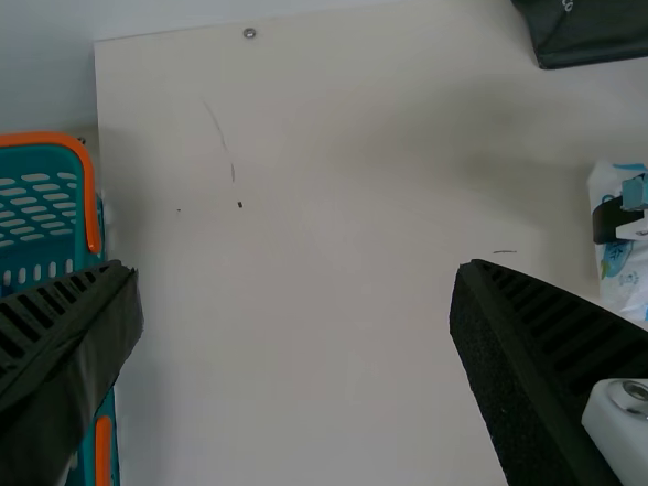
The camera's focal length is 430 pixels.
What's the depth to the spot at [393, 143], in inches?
It's roughly 17.3in from the lens.
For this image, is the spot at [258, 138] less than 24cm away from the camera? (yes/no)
no
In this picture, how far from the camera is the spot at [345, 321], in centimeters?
I'd estimate 38.2cm.
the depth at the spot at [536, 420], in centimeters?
7.1cm from the camera.
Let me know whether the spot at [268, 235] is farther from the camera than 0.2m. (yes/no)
yes
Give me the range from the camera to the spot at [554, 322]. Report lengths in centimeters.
Close to 8.8cm.
